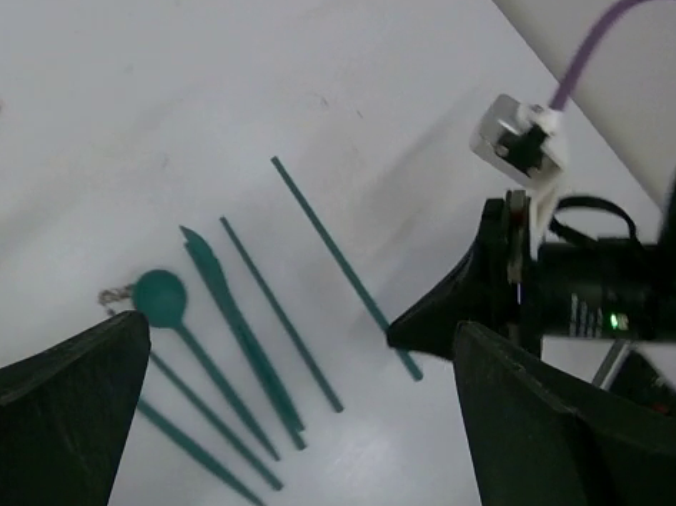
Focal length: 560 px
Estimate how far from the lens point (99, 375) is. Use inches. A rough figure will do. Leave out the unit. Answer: 5
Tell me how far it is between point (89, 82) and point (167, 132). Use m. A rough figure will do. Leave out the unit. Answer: 0.07
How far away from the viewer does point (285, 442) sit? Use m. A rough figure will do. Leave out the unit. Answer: 0.44
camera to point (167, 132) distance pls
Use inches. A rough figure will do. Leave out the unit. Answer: 18
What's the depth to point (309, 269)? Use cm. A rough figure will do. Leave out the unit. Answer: 49
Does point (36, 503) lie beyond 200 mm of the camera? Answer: No
